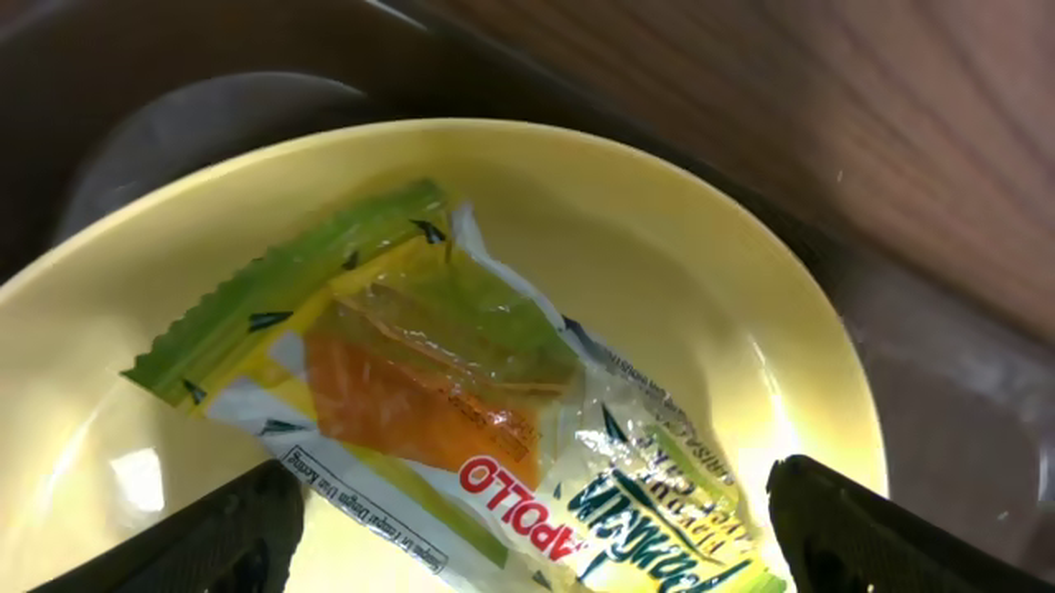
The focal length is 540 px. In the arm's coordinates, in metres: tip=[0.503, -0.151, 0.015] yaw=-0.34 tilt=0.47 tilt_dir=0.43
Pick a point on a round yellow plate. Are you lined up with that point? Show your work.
Round yellow plate: at (724, 297)
Spot straight below the gripper: (521, 480)
Gap right in the picture ≈ 0.045 m
Gap up in the picture ≈ 0.032 m
Picture right, in the arm's axes = (cos(yaw), sin(yaw)) = (cos(-0.34), sin(-0.34)) = (0.943, -0.333)
Picture up, in the arm's axes = (-sin(yaw), cos(yaw)) = (0.333, 0.943)
Move = gap right × picture right + gap up × picture up = 0.045 × (0.943, -0.333) + 0.032 × (0.333, 0.943) = (0.053, 0.015) m
Target = tip + move = (0.503, -0.151) + (0.053, 0.015) = (0.556, -0.136) m
Length of the move = √(0.053² + 0.015²) = 0.055 m
Lined up (within 0.02 m)? 0.055 ≥ 0.02, so no
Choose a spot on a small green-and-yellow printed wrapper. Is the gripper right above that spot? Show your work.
Small green-and-yellow printed wrapper: at (445, 396)
Spot straight below the gripper: (521, 480)
Gap right in the picture ≈ -0.014 m
Gap up in the picture ≈ 0.017 m
Picture right, in the arm's axes = (cos(yaw), sin(yaw)) = (cos(-0.34), sin(-0.34)) = (0.943, -0.333)
Picture up, in the arm's axes = (-sin(yaw), cos(yaw)) = (0.333, 0.943)
Move = gap right × picture right + gap up × picture up = -0.014 × (0.943, -0.333) + 0.017 × (0.333, 0.943) = (-0.008, 0.021) m
Target = tip + move = (0.503, -0.151) + (-0.008, 0.021) = (0.495, -0.130) m
Length of the move = √((-0.008)² + 0.021²) = 0.022 m
Lined up (within 0.02 m)? 0.022 ≥ 0.02, so no
